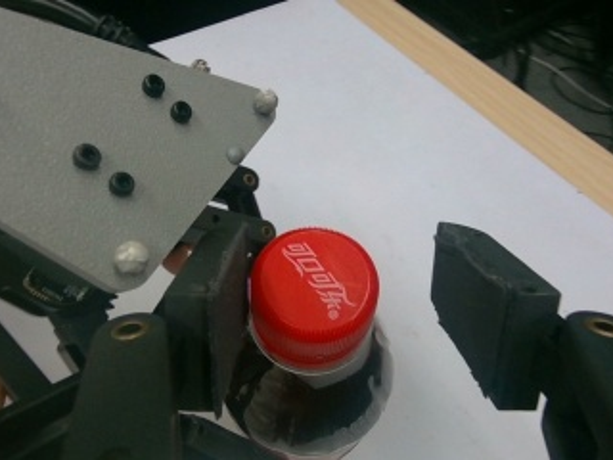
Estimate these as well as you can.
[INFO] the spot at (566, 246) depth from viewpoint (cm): 33
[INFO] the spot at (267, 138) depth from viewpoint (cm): 38
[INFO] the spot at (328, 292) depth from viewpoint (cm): 8
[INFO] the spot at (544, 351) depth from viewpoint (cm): 8
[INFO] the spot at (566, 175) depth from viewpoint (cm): 40
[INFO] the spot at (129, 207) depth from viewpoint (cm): 7
